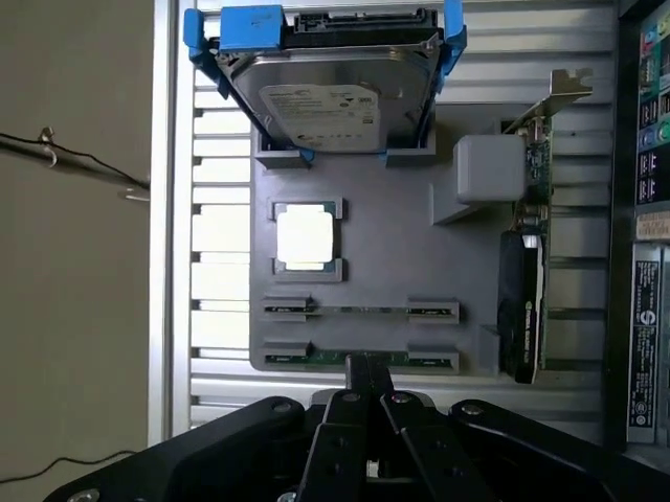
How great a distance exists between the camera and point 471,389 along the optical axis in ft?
1.062

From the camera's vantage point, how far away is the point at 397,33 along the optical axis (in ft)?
0.559

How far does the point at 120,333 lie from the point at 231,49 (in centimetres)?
128.8

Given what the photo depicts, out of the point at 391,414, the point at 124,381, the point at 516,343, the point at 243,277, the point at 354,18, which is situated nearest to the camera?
the point at 391,414

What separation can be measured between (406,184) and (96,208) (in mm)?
1239

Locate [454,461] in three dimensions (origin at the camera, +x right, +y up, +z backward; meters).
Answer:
(0.023, -0.039, -0.078)

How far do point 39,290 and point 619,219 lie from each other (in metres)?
1.528

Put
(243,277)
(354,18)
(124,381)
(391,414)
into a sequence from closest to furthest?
(391,414)
(354,18)
(243,277)
(124,381)

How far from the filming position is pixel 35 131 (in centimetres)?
131.9

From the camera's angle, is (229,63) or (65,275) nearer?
(229,63)

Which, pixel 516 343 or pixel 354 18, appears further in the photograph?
pixel 516 343

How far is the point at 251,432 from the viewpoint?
93 millimetres

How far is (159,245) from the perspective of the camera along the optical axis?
1.126ft

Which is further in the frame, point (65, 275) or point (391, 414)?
point (65, 275)

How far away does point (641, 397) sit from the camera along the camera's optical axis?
11.56 inches

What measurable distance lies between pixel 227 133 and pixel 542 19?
26.7 cm

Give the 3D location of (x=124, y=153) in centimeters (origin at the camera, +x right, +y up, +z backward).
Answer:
(-65.5, 32.0, -127.4)

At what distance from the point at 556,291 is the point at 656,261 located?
2.68 inches

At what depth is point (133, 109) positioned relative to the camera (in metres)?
1.270

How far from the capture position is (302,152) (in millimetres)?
311

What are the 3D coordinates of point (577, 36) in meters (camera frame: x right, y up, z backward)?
(0.190, 0.172, -0.318)

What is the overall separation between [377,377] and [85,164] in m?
0.589

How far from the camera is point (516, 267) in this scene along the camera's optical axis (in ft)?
0.808
